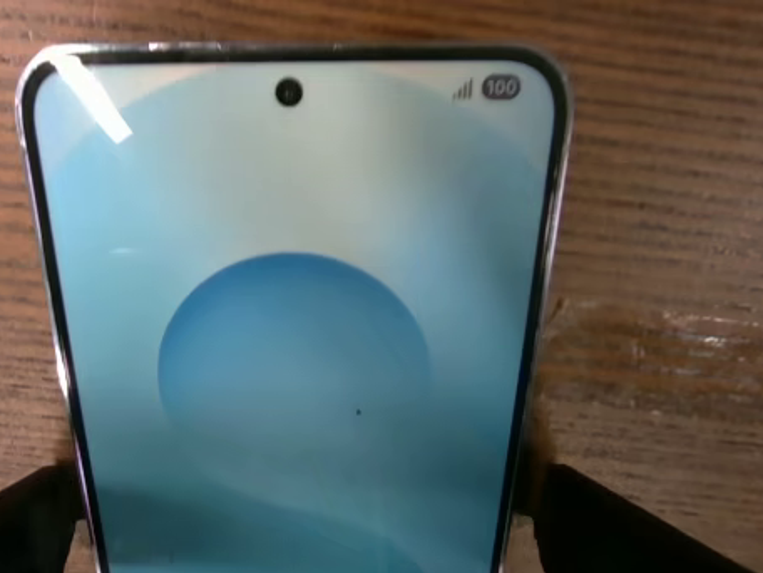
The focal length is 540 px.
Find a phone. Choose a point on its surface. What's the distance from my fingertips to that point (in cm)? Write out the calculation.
Where the fingertips would meet: at (305, 495), depth ≈ 9.5 cm
Phone: at (297, 195), depth ≈ 7.5 cm
Forward = object depth − fingertip depth = 7.5 − 9.5 = -2.0 cm
Right of the fingertips ≈ -0.1 cm
Down from the fingertips ≈ -4.9 cm
Total distance = √(forward² + right² + down²) = √((-2.0)² + (-0.1)² + (-4.9)²) = 5.3 cm
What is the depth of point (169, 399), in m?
0.09
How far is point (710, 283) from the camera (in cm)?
8.4
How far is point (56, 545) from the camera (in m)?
0.09
